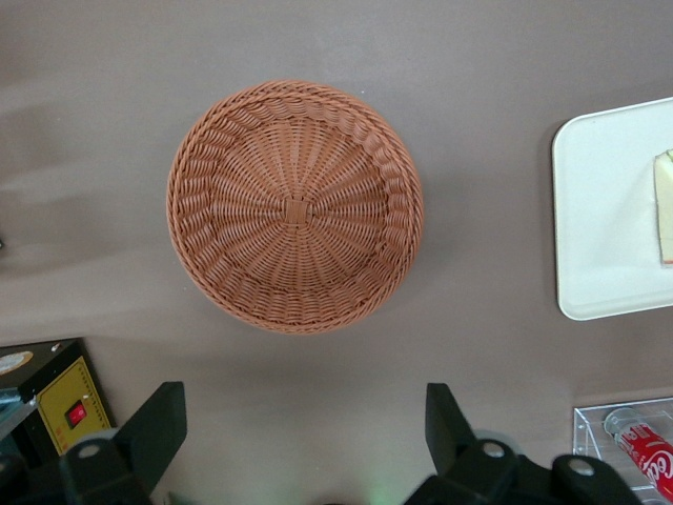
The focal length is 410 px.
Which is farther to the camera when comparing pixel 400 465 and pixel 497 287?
pixel 400 465

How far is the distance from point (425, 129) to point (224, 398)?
1.543 ft

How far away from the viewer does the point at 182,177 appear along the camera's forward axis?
0.455 m

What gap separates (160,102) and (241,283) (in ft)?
0.775

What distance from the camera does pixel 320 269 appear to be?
523mm

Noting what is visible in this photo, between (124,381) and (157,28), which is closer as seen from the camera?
(157,28)

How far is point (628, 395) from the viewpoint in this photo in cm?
58.8

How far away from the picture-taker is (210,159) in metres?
0.472

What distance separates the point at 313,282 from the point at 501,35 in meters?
0.358

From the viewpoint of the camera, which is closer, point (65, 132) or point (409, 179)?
point (409, 179)

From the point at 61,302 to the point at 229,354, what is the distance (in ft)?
0.798

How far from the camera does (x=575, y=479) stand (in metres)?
0.091

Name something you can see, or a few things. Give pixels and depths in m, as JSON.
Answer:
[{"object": "tray", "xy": [600, 210], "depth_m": 0.503}]

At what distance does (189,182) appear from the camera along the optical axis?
1.528ft

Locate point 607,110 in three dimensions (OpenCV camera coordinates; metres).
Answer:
(0.308, -0.169, 0.466)

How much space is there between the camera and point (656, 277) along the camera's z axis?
52.8 cm

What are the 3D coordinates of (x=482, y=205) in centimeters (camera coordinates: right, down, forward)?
(17.7, -6.5, 50.6)

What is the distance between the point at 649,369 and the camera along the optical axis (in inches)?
22.60
